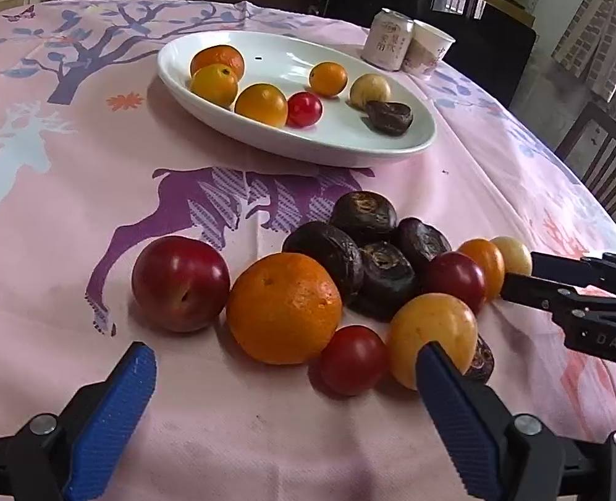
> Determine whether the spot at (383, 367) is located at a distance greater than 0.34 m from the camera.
No
